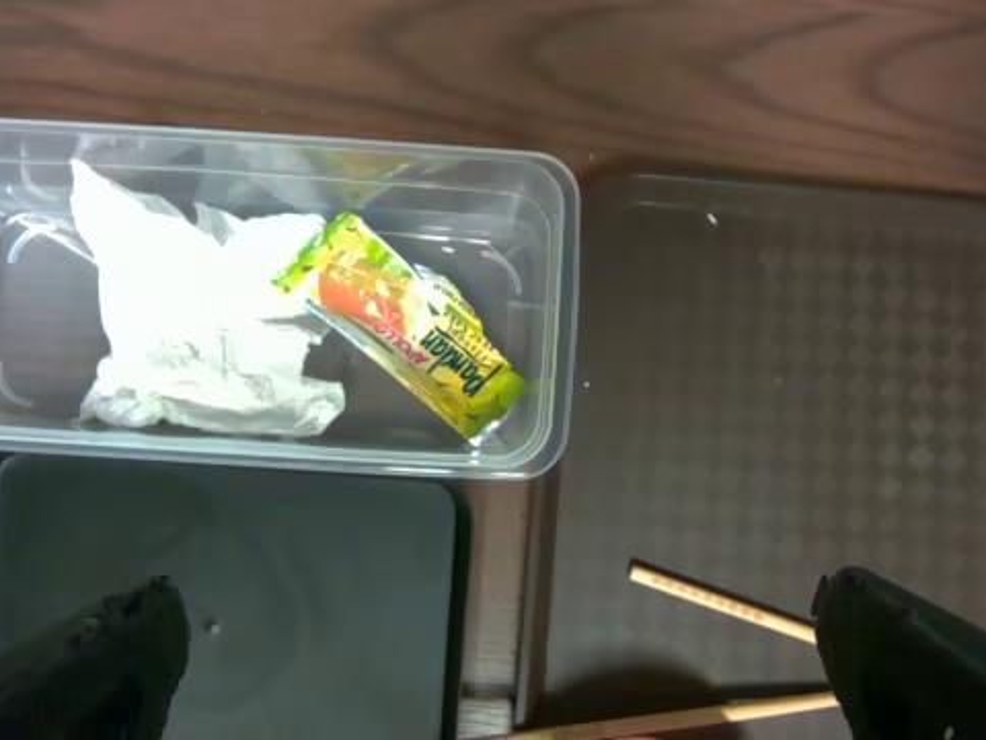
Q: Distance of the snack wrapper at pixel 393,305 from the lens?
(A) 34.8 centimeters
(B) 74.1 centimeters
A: (A)
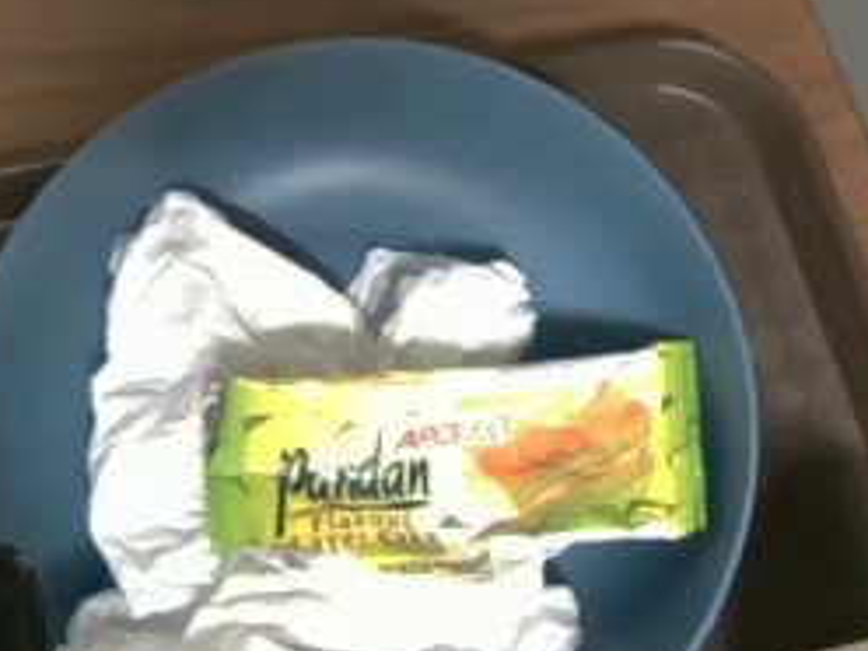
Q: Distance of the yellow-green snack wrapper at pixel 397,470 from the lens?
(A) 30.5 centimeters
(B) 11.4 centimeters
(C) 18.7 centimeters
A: (A)
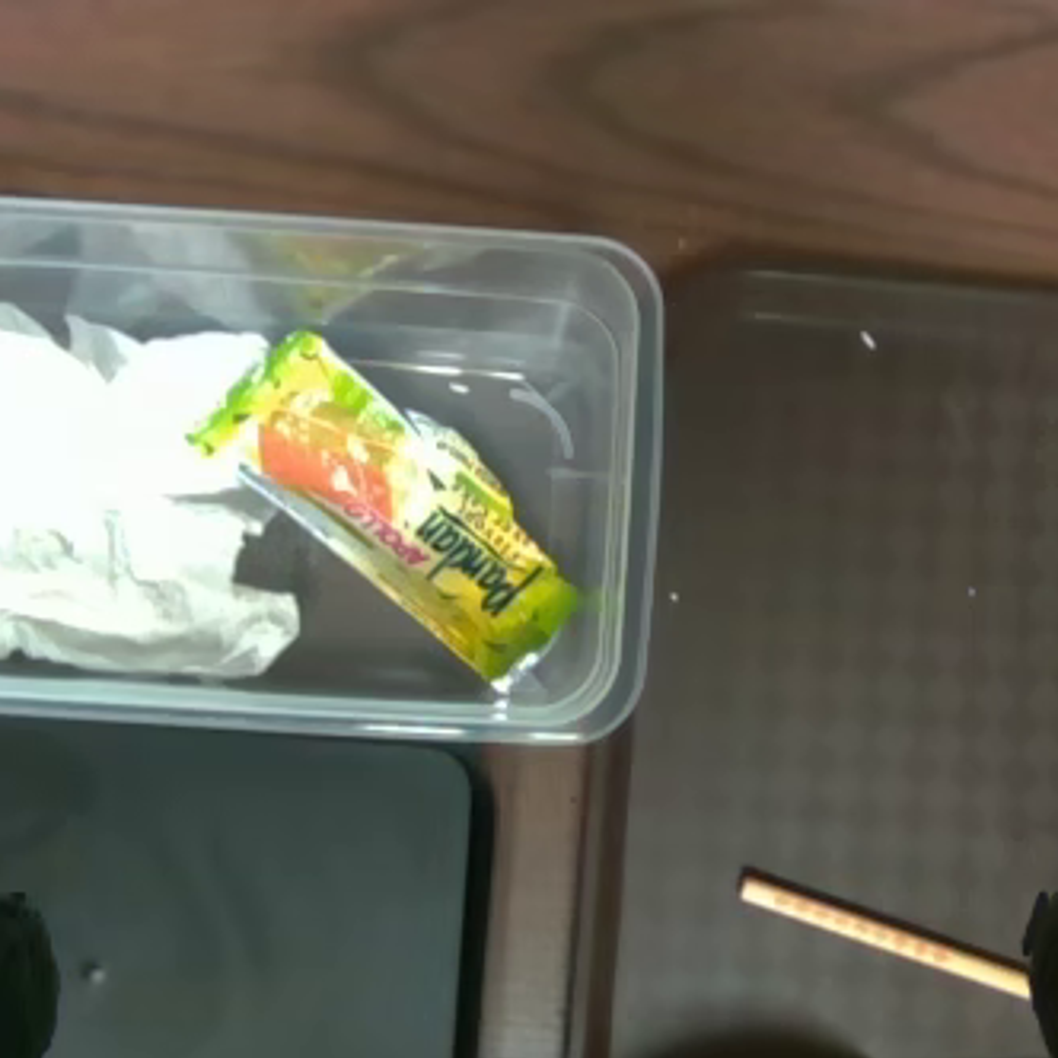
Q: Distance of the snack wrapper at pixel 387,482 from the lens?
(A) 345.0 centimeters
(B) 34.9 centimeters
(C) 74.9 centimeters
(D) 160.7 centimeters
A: (B)
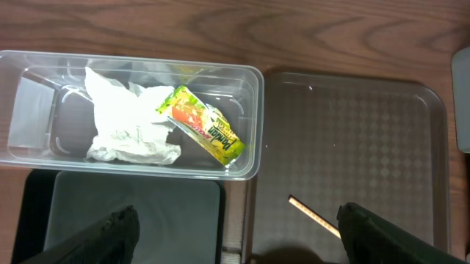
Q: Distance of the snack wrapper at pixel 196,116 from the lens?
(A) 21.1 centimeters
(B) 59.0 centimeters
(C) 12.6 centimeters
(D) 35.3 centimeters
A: (D)
